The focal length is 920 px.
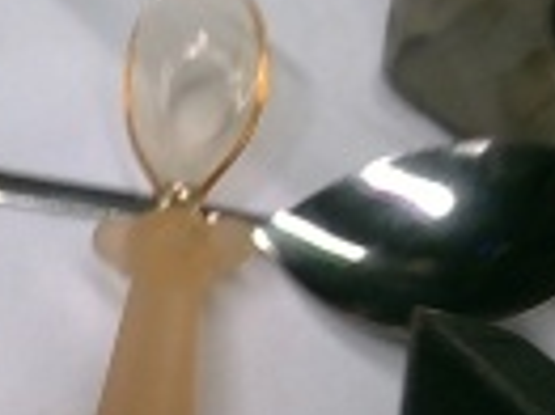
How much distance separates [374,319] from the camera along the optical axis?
15.3cm

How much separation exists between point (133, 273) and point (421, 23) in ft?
0.218

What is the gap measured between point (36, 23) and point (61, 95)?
0.024 meters

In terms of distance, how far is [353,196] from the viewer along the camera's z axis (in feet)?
0.526

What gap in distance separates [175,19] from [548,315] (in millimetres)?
97

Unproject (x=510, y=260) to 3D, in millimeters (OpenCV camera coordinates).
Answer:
(32, 8, 141)

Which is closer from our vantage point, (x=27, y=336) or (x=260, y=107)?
(x=27, y=336)

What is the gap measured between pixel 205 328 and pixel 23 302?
3.3cm

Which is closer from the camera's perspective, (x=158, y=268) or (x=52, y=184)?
(x=158, y=268)

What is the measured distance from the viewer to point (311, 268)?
158mm

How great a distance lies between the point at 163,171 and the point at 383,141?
0.041 m

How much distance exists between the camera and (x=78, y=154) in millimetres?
179

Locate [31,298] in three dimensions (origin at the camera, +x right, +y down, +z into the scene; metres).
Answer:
(-0.043, 0.016, 0.158)

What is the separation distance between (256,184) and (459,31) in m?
0.042

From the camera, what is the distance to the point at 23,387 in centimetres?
14.7

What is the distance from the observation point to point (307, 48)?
7.72 inches

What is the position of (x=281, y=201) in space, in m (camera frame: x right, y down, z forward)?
(0.000, -0.001, 0.172)

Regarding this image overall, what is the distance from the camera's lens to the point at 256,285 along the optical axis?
6.32 inches

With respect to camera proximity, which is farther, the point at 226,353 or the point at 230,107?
the point at 230,107

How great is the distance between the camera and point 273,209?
0.171 meters

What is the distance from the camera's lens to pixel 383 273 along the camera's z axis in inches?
5.93
